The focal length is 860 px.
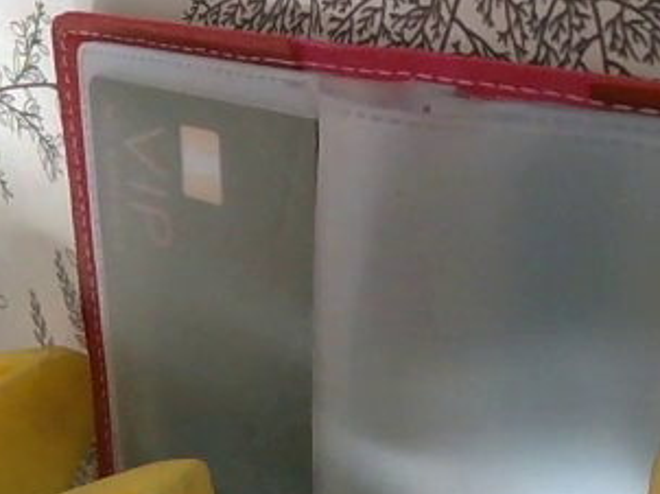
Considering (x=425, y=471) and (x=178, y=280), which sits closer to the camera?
(x=425, y=471)

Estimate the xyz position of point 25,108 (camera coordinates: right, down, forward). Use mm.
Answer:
(-61, -28, 178)

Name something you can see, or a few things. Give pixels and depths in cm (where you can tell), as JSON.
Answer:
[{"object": "holder", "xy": [593, 84], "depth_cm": 8.6}, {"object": "loose clear sleeve leaf", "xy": [527, 370]}]

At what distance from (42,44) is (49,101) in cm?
1.1

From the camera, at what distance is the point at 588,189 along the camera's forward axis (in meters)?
0.086

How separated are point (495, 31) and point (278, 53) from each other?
3.2cm

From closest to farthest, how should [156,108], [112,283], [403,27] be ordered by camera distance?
[403,27] < [156,108] < [112,283]

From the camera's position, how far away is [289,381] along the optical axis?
0.127 m

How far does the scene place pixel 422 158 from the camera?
0.313ft

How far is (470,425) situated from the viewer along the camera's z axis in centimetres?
10.4

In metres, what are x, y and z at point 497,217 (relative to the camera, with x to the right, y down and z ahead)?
(0.018, -0.003, 0.092)

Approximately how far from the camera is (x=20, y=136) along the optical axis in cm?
18.2

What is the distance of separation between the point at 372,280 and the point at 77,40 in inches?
2.88

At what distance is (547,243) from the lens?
0.295 feet

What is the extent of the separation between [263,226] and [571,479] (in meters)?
0.052

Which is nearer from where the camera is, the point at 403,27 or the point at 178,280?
the point at 403,27

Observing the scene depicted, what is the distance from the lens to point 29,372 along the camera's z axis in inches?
6.85

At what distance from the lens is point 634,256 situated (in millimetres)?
85
